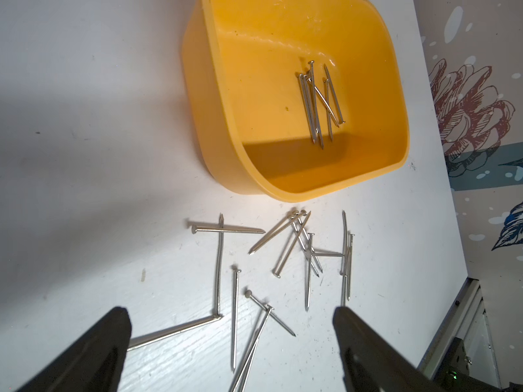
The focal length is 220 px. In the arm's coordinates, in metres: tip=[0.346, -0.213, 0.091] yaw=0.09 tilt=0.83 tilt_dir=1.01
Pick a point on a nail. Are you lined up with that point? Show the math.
Nail: at (248, 294)
Going straight down, the gripper lands at: (175, 281)
Gap right in the picture: about 0.062 m
Gap up in the picture: about -0.017 m
Picture right, in the arm's axes = (cos(yaw), sin(yaw)) = (cos(0.09), sin(0.09)) = (0.996, 0.090)
Picture up, in the arm's axes = (-sin(yaw), cos(yaw)) = (-0.090, 0.996)
Move = gap right * picture right + gap up * picture up = 0.062 * (0.996, 0.090) + (-0.017) * (-0.090, 0.996) = (0.063, -0.011) m
Goal = tip + move = (0.346, -0.213) + (0.063, -0.011) = (0.409, -0.224) m
Length of the move = sqrt(0.063^2 + (-0.011)^2) = 0.064 m
Lined up (within 0.02 m)? 0.064 >= 0.02, so no
